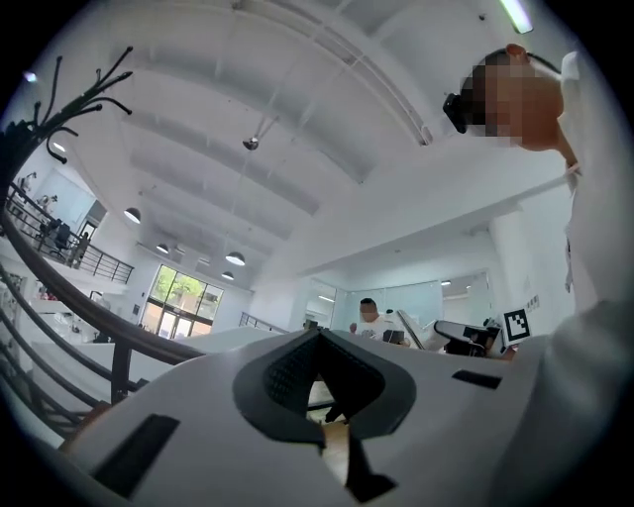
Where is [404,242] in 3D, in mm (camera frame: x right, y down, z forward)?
(953, -131, 1532)

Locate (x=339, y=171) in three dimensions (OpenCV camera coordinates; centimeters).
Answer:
(37.4, -149.7, 252.1)

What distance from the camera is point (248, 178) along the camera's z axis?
9.863 ft

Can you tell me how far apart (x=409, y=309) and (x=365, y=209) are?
241.8 centimetres

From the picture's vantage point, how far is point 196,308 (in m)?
5.75

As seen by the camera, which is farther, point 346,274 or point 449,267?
point 346,274

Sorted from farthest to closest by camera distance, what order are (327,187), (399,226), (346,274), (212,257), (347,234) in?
(212,257), (346,274), (327,187), (347,234), (399,226)

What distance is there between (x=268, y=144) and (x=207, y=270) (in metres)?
6.45

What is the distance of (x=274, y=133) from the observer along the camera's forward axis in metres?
2.08

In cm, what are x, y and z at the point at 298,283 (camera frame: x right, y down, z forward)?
(-50.0, 74.9, 369.0)

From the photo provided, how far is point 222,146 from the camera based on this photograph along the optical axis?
235.2 cm

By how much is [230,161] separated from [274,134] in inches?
48.97

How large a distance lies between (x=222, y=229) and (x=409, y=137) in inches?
216.56

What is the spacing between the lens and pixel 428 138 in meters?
1.42

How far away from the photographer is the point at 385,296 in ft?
11.57

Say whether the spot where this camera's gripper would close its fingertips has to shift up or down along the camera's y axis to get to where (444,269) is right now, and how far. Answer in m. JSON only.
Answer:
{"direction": "down", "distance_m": 0.278}

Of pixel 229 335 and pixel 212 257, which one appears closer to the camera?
pixel 229 335

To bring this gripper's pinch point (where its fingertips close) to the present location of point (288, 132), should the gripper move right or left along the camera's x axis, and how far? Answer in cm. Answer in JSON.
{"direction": "left", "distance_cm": 48.9}

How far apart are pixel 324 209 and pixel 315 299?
9.496 feet

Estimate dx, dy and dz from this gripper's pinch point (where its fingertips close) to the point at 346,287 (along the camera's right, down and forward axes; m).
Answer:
(0.854, 1.008, 4.484)

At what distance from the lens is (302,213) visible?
3.82m

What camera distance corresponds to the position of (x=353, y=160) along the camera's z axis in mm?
2358

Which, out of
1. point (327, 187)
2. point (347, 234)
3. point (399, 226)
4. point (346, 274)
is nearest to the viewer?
point (399, 226)

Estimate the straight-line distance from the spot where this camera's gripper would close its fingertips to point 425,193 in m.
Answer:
1.85

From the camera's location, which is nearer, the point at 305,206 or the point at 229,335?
the point at 229,335

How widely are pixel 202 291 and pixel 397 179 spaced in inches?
332.54

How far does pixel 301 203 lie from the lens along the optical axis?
3.50 m
